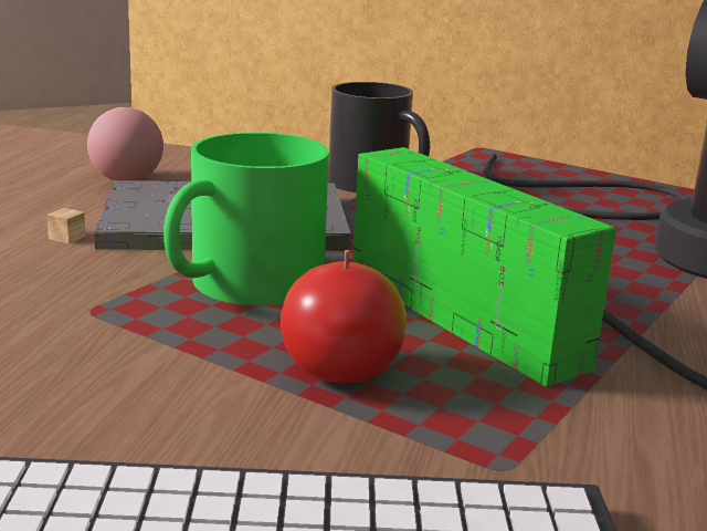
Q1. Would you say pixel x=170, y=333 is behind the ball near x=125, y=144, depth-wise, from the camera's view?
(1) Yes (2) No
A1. 2

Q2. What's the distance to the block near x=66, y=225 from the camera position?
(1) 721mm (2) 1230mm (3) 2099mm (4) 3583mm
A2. 1

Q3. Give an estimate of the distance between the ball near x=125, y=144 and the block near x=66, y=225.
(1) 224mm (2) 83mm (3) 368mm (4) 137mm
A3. 4

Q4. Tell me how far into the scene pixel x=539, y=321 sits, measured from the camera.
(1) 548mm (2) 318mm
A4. 1

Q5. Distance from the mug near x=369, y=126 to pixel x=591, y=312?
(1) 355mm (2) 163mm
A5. 1

